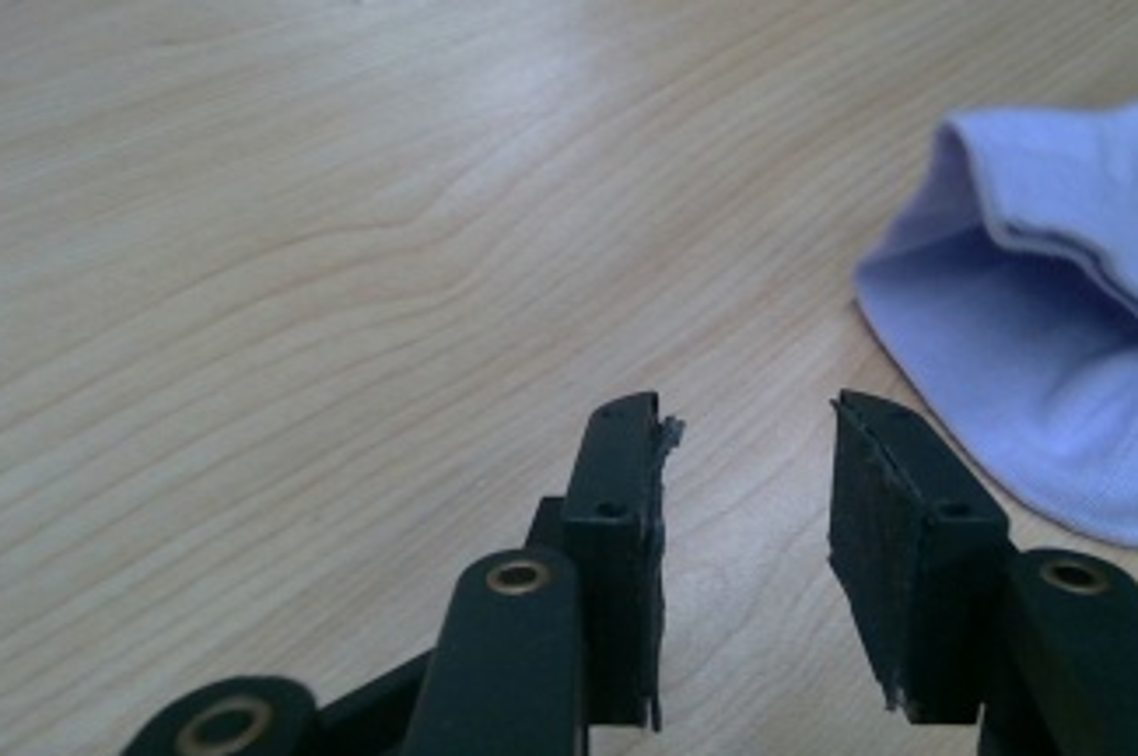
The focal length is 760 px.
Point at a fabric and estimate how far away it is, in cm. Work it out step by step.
Position in the image: (1073, 393)
Endpoints: (1043, 512), (1133, 105)
Size in pixels = sqrt((1133 - 1043)^2 + (512 - 105)^2) = 417 px
Actual size: about 8.6 cm
Depth = focal length * actual size / size in pixels = 760 * 8.6 / 417 = 15.7 cm
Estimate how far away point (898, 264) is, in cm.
18.5
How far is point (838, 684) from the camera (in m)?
0.138
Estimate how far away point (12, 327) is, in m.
0.169
